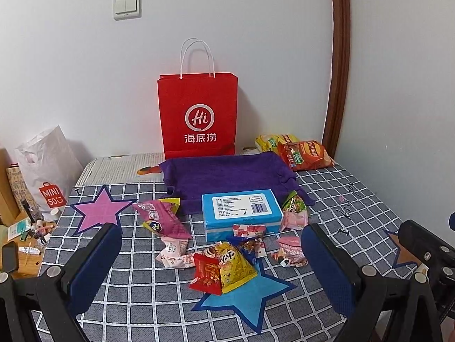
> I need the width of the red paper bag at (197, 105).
22.3 centimetres.
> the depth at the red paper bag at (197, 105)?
59.3 centimetres.
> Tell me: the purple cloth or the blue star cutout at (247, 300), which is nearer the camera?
The blue star cutout.
